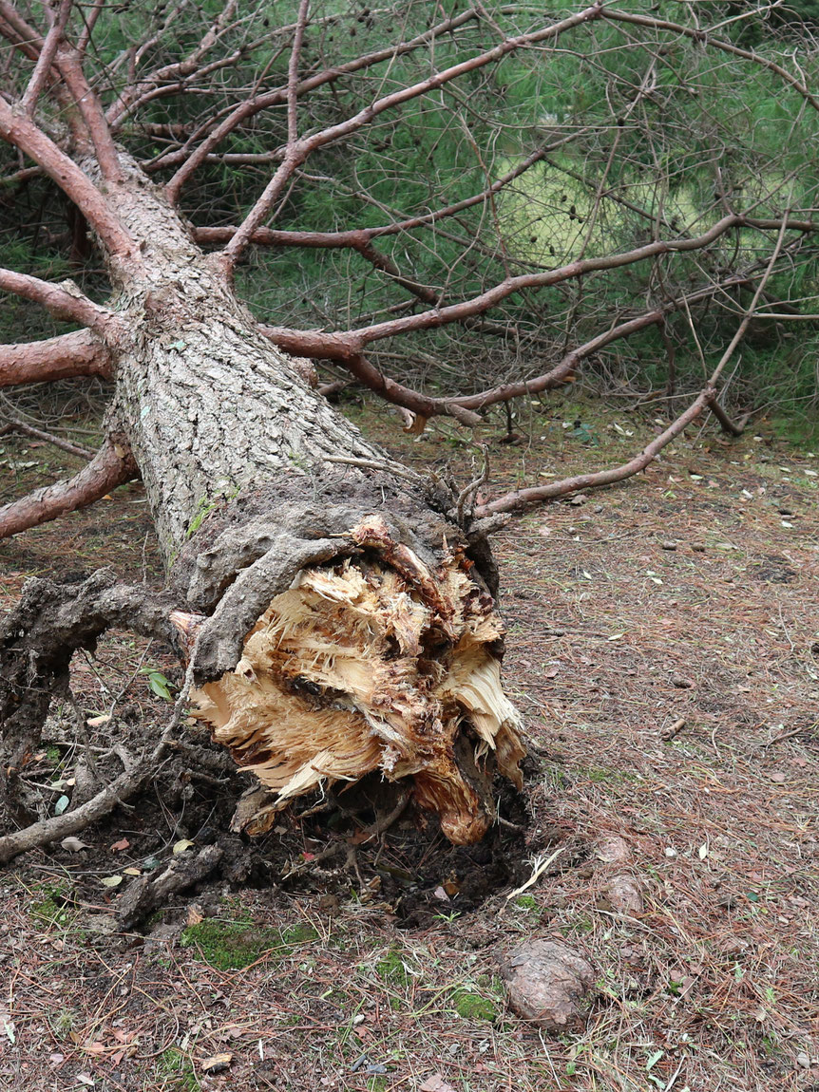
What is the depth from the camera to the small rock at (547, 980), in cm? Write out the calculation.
Edges: (501, 975), (594, 975)
Physical size across the view ≈ 16.2 cm
Size in the image = 594 - 501 = 93 px
Focal length ≈ 1190 px
Distance from the camera = focal length · physical size / size in the image = 1190 · 16.2 / 93 = 207.3 cm
